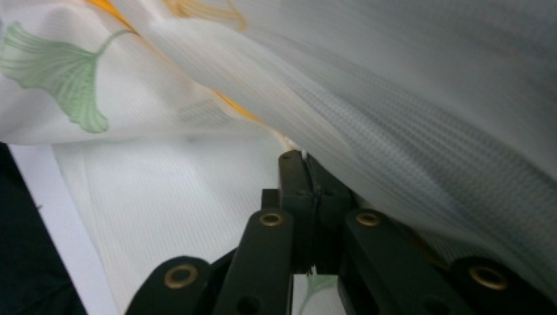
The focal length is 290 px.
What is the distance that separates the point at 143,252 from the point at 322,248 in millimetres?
95

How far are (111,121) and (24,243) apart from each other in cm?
17.3

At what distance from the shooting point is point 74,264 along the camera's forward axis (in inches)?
5.48

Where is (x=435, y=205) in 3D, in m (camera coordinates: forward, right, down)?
(0.064, 0.036, 0.011)

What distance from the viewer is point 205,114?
109 millimetres

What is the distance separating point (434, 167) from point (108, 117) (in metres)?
0.11

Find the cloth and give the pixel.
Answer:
(394, 99)

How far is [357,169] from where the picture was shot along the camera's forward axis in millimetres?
72

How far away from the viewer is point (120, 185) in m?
0.14

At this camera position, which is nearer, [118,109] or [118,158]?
[118,109]

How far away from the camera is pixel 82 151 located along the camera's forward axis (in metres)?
0.15

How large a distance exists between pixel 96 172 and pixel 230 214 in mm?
80

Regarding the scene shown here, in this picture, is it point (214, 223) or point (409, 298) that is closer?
point (409, 298)

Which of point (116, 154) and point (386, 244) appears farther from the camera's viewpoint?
point (116, 154)

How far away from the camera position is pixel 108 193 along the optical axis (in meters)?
0.14

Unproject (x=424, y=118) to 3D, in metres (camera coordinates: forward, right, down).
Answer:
(0.063, 0.033, -0.009)

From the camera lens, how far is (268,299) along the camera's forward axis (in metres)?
0.04

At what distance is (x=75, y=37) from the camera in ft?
0.36
